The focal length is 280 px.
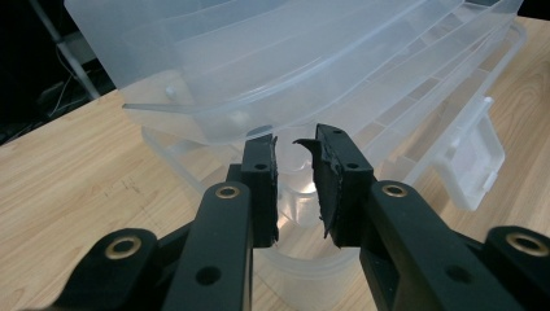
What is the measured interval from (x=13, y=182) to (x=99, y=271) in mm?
388

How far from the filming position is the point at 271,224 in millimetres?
89

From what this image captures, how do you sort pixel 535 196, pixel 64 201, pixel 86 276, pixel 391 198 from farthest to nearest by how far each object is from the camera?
1. pixel 64 201
2. pixel 535 196
3. pixel 391 198
4. pixel 86 276

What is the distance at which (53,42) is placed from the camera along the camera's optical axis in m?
1.287

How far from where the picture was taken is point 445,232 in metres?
0.060

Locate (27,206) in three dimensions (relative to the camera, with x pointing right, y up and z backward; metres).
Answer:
(-0.266, -0.056, -0.302)

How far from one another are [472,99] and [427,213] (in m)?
0.186

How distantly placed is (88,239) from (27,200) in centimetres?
10.7

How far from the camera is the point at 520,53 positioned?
419 mm

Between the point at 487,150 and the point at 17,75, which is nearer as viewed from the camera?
the point at 487,150

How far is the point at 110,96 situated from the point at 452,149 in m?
0.462

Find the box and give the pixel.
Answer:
(292, 64)

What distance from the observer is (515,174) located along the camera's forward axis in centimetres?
27.5

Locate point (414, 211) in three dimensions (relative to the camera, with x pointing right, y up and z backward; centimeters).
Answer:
(3.4, -1.4, -6.8)

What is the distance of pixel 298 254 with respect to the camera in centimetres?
23.8

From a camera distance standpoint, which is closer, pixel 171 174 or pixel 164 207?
pixel 164 207

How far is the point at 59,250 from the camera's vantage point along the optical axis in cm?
26.2

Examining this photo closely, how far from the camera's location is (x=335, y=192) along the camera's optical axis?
88 mm
